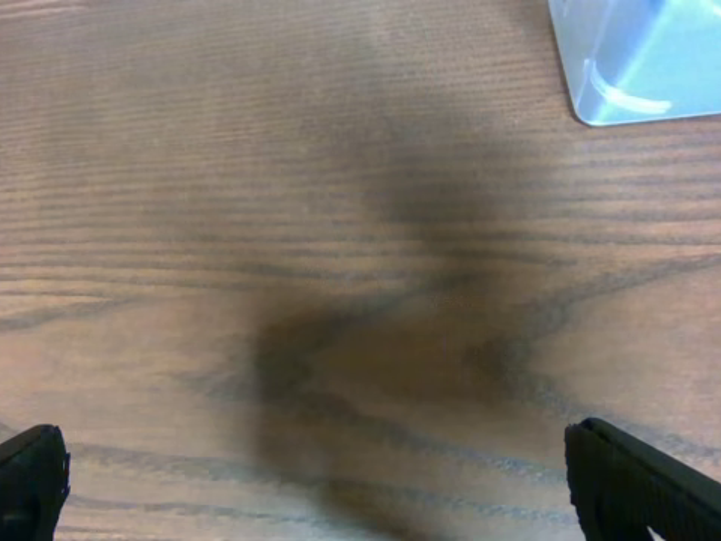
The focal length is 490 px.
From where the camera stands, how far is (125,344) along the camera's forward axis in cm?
21.4

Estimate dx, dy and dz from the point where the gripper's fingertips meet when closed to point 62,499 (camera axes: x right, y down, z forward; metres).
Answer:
(-0.052, 0.011, -0.004)

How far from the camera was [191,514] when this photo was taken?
0.189 m

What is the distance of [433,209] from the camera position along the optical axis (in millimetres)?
212

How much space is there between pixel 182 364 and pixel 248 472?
0.054 meters

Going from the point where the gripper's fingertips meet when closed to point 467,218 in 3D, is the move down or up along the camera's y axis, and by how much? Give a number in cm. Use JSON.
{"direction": "up", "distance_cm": 5.6}

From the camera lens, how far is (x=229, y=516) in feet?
0.615

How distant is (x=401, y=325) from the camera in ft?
0.654

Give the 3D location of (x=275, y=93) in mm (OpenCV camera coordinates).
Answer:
(-43, -88, 241)

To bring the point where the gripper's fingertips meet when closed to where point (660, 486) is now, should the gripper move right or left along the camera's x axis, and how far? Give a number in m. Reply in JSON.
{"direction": "right", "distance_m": 0.050}

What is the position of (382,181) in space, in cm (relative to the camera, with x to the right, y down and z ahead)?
(0.9, -4.0, 21.9)

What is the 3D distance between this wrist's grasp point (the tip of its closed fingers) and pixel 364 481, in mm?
101

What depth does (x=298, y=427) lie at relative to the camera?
0.635ft

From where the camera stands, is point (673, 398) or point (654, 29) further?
point (673, 398)

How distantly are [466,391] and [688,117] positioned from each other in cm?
14.6

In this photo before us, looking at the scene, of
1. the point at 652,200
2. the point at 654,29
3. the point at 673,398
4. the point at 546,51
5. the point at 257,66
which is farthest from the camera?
the point at 257,66

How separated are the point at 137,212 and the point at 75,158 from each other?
53 millimetres

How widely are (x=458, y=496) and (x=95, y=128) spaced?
0.816 ft

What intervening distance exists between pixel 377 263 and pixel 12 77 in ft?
0.808

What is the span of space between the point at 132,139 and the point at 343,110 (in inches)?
4.37

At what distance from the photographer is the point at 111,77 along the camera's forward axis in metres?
0.260

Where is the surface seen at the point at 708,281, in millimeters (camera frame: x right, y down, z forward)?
(129, 4, 188)

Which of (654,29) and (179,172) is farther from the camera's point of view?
(179,172)

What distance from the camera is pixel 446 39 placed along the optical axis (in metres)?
0.236

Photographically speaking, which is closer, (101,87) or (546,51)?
(546,51)

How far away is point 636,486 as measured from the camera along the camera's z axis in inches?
3.09

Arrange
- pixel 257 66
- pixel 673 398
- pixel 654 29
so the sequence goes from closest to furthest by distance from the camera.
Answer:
pixel 654 29
pixel 673 398
pixel 257 66
